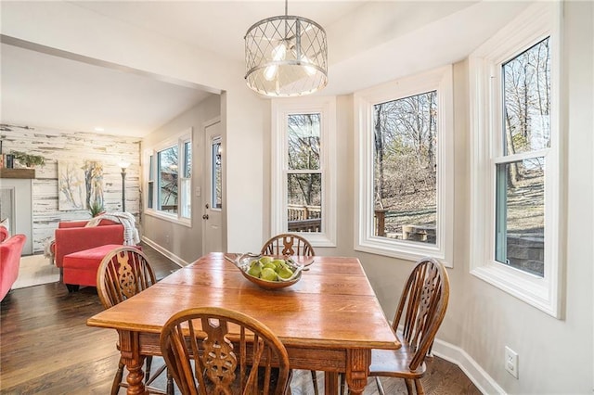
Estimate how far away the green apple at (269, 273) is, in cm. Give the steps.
Endpoints: (260, 276), (277, 276)
True size ≈ 8.8 cm
Apparent size = 277 - 260 = 17 px
Focal length ≈ 280 px
Depth = focal length · true size / apparent size = 280 · 8.8 / 17 = 144.9 cm
